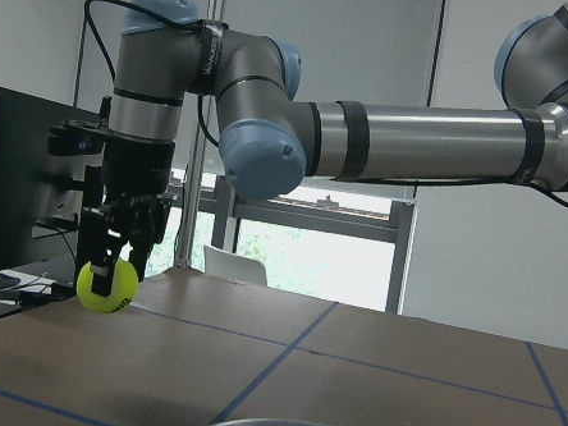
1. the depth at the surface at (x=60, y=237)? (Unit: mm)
I'd estimate 1220 millimetres.
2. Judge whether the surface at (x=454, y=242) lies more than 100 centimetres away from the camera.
Yep.
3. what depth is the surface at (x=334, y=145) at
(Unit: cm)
About 52 centimetres.
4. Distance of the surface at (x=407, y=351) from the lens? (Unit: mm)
1043 millimetres from the camera.
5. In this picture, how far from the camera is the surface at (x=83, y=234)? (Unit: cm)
Roughly 51 centimetres from the viewpoint.
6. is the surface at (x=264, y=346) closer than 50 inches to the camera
Yep.
